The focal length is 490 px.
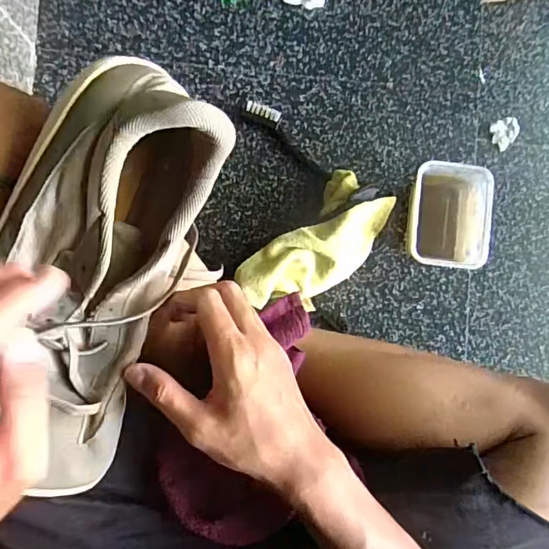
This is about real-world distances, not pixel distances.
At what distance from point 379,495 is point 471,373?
0.448ft

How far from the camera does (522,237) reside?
72.6 cm

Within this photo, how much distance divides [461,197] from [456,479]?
301 millimetres

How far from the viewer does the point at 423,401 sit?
418 mm

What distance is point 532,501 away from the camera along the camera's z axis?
0.391 metres

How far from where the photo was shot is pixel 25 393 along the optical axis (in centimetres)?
22.9

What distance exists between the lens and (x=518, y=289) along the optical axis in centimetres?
72.1

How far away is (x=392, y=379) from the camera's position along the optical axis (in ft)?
1.419

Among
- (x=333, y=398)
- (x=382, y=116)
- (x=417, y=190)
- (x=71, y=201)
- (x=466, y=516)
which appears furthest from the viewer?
(x=382, y=116)

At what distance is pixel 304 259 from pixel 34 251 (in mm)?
262

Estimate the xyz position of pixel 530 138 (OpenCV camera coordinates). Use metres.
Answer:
(0.385, -0.204, 0.729)

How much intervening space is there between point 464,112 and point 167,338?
1.409ft

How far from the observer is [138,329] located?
343mm

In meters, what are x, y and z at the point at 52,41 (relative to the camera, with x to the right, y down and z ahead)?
(-0.241, -0.253, 0.533)

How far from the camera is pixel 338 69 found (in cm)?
55.7

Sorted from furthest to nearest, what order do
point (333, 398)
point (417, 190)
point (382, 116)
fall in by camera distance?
point (382, 116)
point (417, 190)
point (333, 398)

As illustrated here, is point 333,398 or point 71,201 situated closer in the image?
point 71,201

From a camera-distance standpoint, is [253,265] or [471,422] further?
[253,265]

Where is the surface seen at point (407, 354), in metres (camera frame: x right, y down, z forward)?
(0.124, 0.075, 0.454)

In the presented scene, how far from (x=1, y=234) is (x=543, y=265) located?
714mm

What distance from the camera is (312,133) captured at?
1.811 feet

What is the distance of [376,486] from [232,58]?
463 mm

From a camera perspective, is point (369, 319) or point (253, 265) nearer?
point (253, 265)
